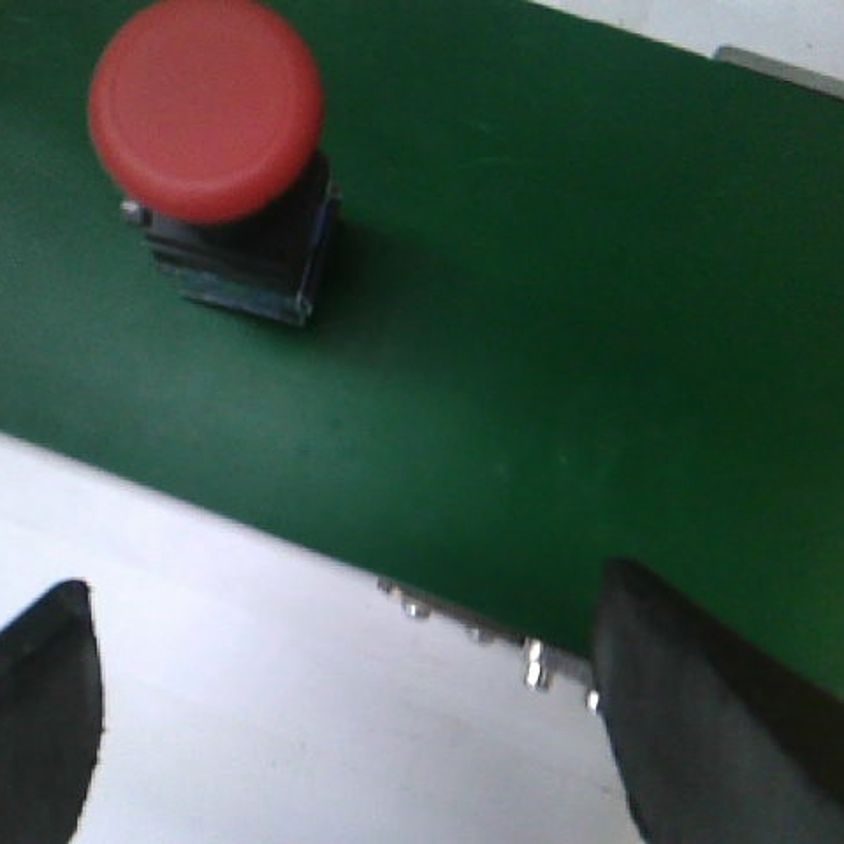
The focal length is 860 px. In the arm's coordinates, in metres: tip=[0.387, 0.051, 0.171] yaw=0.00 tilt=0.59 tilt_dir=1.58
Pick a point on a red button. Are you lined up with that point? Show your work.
Red button: pixel (206, 104)
Spot straight below the gripper: (365, 622)
Offset right in the picture ≈ -0.022 m
Offset up in the picture ≈ 0.081 m
Picture right, in the arm's axes = (cos(yaw), sin(yaw)) = (cos(0.00), sin(0.00)) = (1.000, 0.000)
Picture up, in the arm's axes = (-sin(yaw), cos(yaw)) = (0.000, 1.000)
Move = offset right × picture right + offset up × picture up = -0.022 × (1.000, 0.000) + 0.081 × (0.000, 1.000) = (-0.022, 0.081) m
New position = tip + move = (0.387, 0.051) + (-0.022, 0.081) = (0.365, 0.132) m
Length of the move = √((-0.022)² + 0.081²) = 0.084 m
Lined up (within 0.02 m)? 0.084 ≥ 0.02, so no
